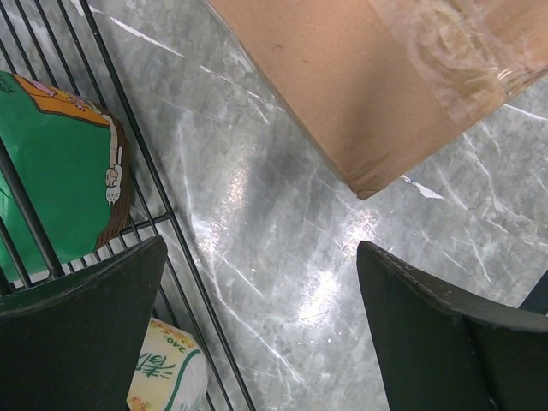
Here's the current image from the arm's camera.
The gripper must shift which way to line up with the dark bar seen at (43, 240), left or right? Reply in plain English. -> left
What's the horizontal offset of the box seen at (383, 79) from the tool tip in this view? Reply in plain English. -> 5.5 cm to the right or so.
Along the line the hand is pointing, how far ahead of the fingertips does the box seen at (383, 79) lie? Reply in plain English. -> Around 6.0 cm forward.
